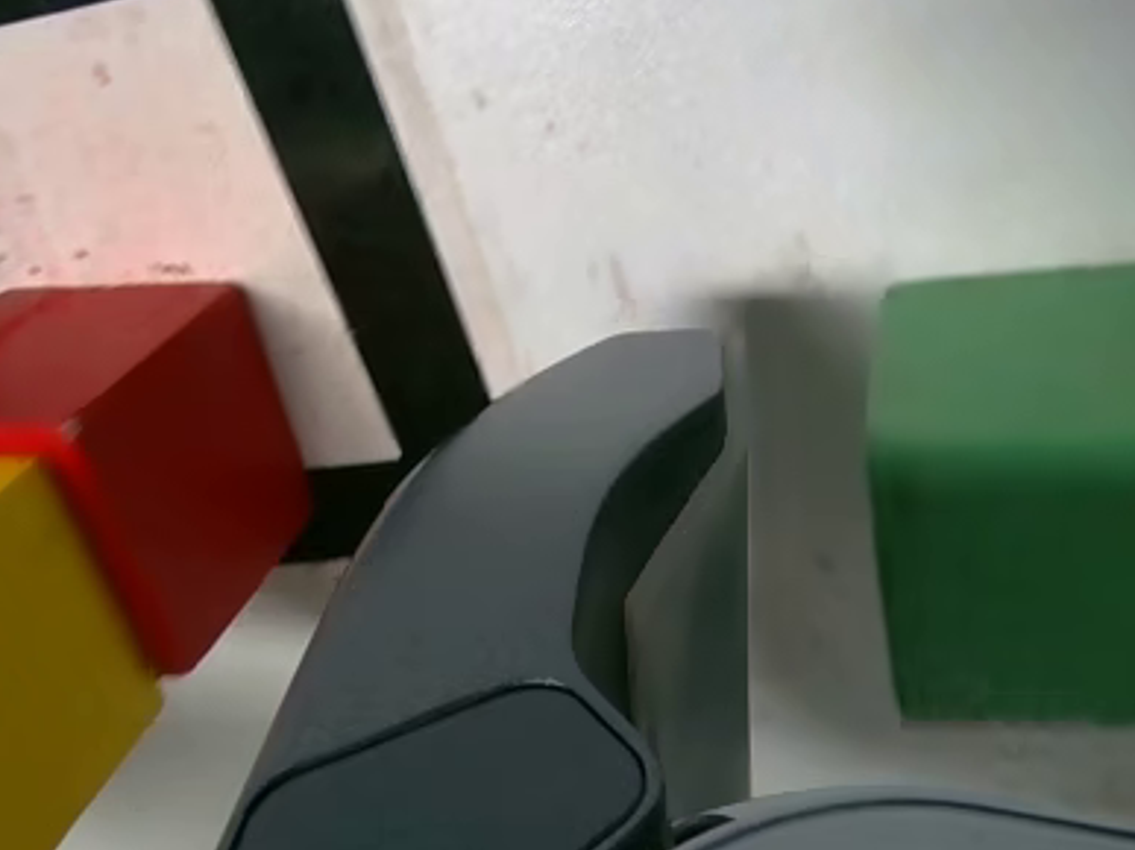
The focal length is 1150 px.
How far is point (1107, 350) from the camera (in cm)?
12.3
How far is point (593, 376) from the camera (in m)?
0.11
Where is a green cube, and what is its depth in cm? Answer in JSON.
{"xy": [1069, 420], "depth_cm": 11.3}
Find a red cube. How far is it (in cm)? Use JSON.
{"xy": [136, 391], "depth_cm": 14.4}
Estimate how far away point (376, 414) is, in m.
0.17
